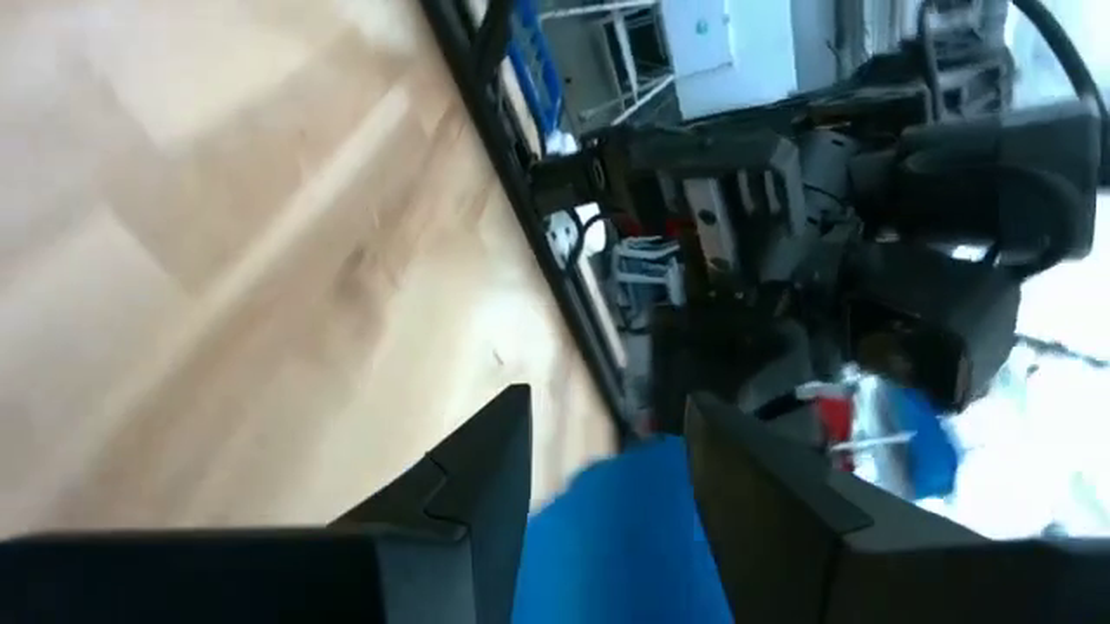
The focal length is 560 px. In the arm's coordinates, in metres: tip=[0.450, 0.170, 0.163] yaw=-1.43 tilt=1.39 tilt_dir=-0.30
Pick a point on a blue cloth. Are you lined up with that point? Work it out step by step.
Blue cloth: at (618, 565)
Where the gripper would land if it went straight down: (44, 534)
Offset right in the picture ≈ 0.061 m
Offset up in the picture ≈ -0.009 m
Picture right, in the arm's axes = (cos(yaw), sin(yaw)) = (cos(-1.43), sin(-1.43)) = (0.140, -0.990)
Picture up, in the arm's axes = (-sin(yaw), cos(yaw)) = (0.990, 0.140)
Move = offset right × picture right + offset up × picture up = 0.061 × (0.140, -0.990) + (-0.009) × (0.990, 0.140) = (0.000, -0.062) m
Goal = tip + move = (0.450, 0.170) + (0.000, -0.062) = (0.450, 0.108) m
Length of the move = √(0.000² + (-0.062)²) = 0.062 m
Lined up (within 0.02 m)? 0.062 ≥ 0.02, so no
